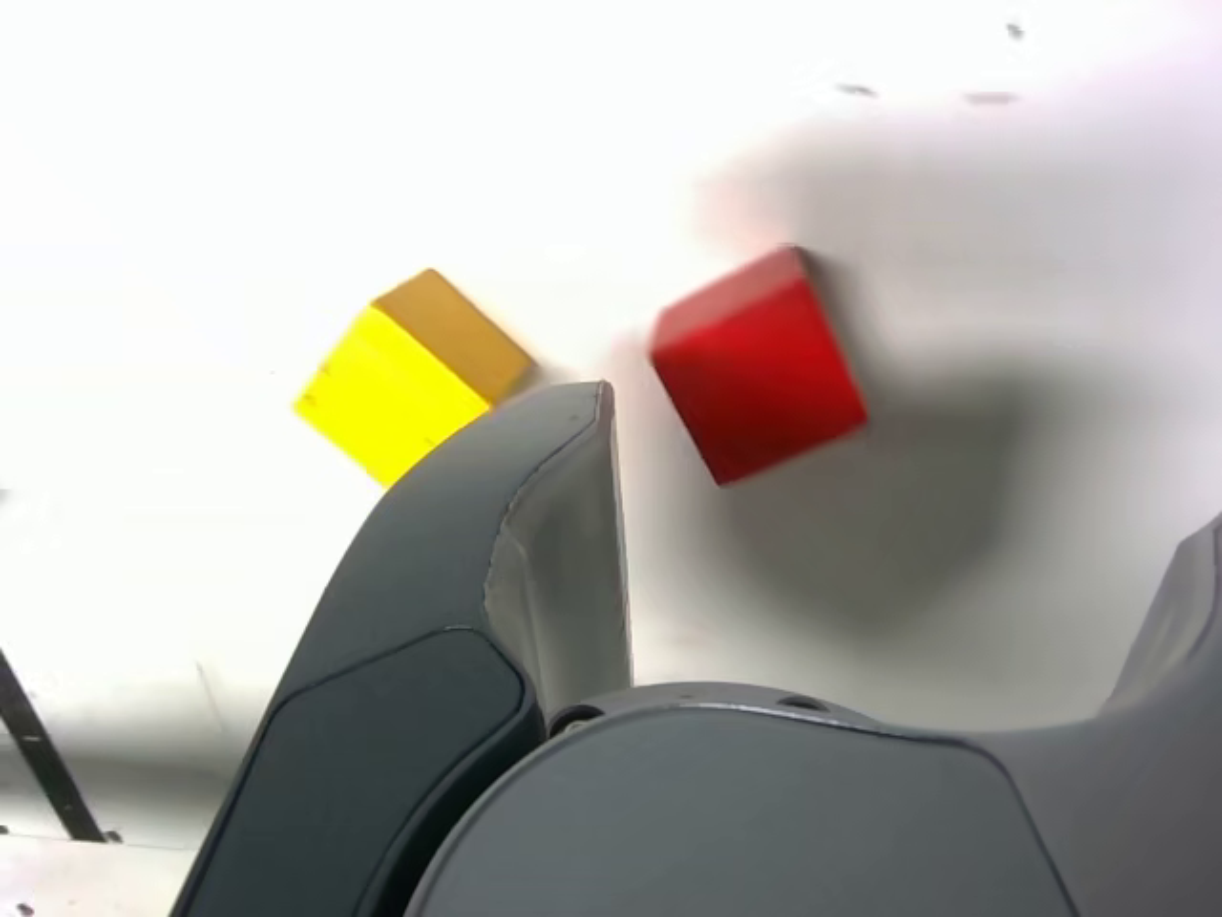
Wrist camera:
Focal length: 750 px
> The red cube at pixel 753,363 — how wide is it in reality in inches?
1.6 inches
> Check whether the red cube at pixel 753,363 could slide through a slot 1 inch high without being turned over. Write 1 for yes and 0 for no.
0
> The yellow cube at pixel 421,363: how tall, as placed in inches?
1.6 inches
